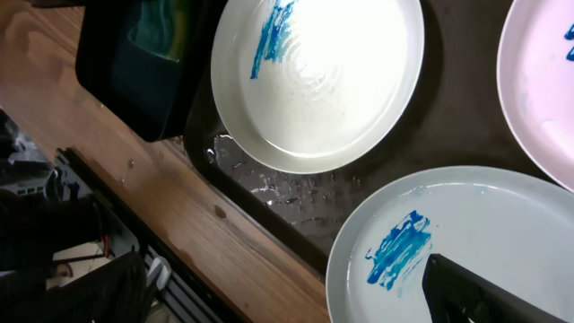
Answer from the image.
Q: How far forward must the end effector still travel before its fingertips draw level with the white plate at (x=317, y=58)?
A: That'd be 190 millimetres.
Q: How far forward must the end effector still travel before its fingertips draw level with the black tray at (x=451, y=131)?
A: That'd be 123 millimetres.
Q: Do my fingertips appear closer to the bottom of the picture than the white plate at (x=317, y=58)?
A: Yes.
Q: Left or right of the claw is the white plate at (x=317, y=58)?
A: Right for the white plate at (x=317, y=58).
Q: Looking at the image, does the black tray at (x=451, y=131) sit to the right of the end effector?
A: yes
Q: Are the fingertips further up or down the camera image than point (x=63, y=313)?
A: The fingertips are further up in the camera image.
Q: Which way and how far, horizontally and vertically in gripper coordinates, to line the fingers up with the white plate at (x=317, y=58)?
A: Move 27 millimetres right and 47 millimetres up.
